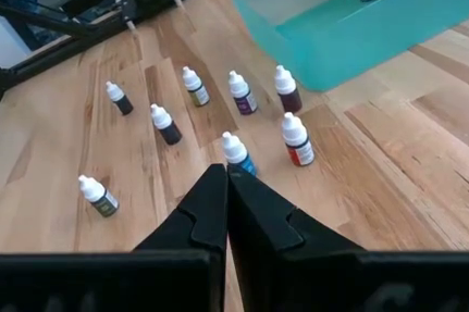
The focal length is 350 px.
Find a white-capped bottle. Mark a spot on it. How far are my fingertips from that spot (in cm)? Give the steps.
Where the fingertips would meet: pixel (229, 177), depth ≈ 10.9 cm
White-capped bottle: pixel (193, 82), depth ≈ 39.5 cm
Ahead = object depth - fingertip depth = 39.5 - 10.9 = 28.6 cm
Right of the fingertips ≈ -1.3 cm
Down from the fingertips ≈ -5.8 cm
Straight-line distance = √(ahead² + right² + down²) = √(28.6² + (-1.3)² + (-5.8)²) = 29.2 cm
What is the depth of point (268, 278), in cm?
6.3
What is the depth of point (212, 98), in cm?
41.4
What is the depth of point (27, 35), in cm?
286.1
